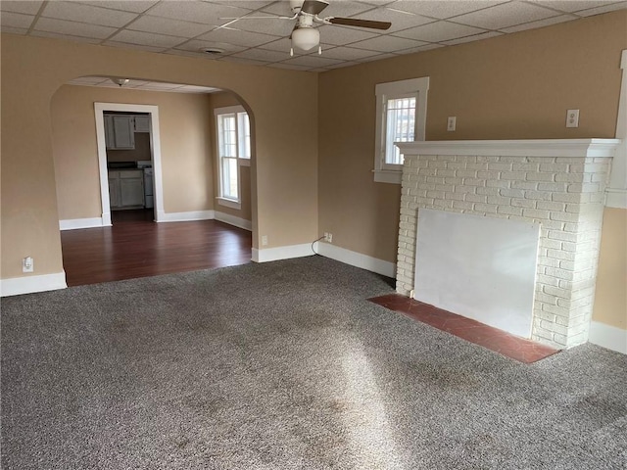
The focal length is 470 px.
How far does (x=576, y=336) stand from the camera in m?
3.40

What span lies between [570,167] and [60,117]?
24.2 feet

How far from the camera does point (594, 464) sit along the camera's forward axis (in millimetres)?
2145

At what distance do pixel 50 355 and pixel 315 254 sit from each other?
3605mm

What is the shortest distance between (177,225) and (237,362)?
5480 millimetres

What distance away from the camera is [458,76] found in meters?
4.24

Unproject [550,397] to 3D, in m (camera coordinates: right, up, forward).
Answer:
(1.37, -0.94, 2.72)

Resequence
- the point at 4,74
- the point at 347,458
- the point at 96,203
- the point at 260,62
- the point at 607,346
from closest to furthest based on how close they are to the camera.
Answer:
the point at 347,458
the point at 607,346
the point at 4,74
the point at 260,62
the point at 96,203

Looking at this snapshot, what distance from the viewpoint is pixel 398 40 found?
161 inches

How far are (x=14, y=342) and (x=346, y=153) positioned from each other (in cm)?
385

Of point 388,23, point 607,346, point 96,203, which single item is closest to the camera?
point 388,23

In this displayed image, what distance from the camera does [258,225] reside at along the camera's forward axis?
5789 mm

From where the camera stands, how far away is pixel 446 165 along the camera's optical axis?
4.04 metres

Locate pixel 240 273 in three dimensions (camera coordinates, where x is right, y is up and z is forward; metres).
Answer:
(-0.82, -0.44, 5.29)

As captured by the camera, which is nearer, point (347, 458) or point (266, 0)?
point (347, 458)

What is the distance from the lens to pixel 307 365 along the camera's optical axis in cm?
310

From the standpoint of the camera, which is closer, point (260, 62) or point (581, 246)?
point (581, 246)

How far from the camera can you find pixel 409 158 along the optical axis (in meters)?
4.38

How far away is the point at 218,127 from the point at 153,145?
119 centimetres

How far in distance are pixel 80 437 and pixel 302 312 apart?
2.08 m

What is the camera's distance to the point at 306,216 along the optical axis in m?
6.18

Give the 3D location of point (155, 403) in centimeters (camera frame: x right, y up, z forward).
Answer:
(-88, -94, 262)

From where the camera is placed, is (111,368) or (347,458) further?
(111,368)
